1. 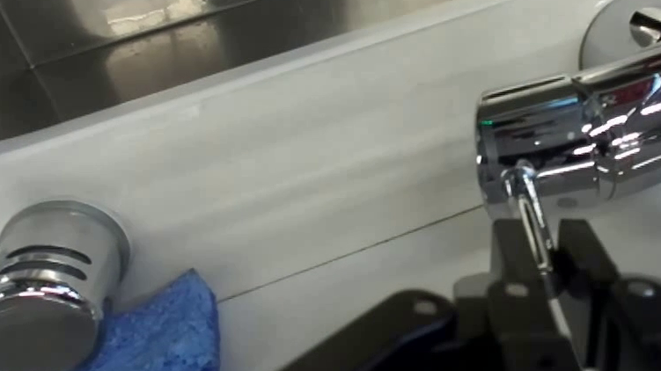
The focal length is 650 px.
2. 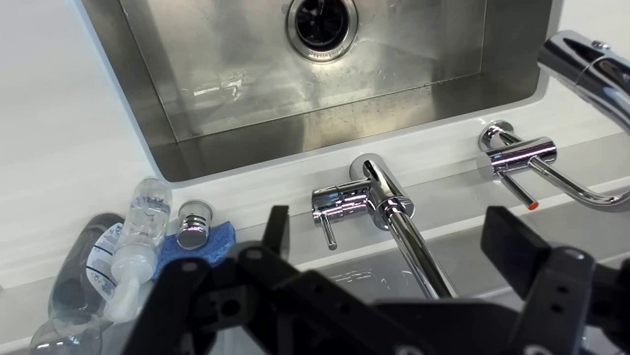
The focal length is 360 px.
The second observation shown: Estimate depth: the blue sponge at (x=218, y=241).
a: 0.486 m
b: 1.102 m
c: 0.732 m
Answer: a
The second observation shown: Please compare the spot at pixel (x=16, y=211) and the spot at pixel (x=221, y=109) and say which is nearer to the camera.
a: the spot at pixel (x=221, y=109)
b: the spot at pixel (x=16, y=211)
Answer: b
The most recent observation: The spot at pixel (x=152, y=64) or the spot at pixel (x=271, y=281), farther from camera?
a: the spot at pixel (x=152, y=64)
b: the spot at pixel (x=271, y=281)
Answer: a
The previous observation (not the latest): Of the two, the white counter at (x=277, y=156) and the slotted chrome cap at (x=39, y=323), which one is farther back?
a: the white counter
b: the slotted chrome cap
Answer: a
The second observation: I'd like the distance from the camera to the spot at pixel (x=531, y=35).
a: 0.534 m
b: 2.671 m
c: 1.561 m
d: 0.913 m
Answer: a
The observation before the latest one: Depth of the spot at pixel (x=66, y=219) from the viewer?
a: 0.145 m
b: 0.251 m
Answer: b
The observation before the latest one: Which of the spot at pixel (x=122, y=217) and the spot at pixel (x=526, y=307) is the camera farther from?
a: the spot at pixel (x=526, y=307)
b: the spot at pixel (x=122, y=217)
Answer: b
